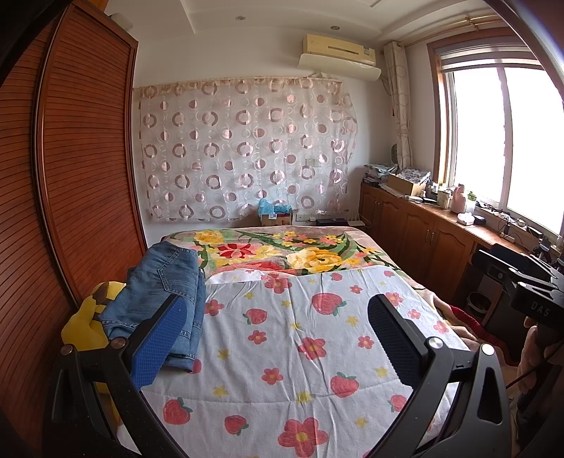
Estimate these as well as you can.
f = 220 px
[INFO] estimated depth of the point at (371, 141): 6.6 ft
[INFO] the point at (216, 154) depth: 6.1 ft
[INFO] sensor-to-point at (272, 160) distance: 6.5 ft
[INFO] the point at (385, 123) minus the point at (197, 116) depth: 0.9 ft
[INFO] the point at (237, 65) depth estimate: 5.1 ft
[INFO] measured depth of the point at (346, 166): 6.8 ft
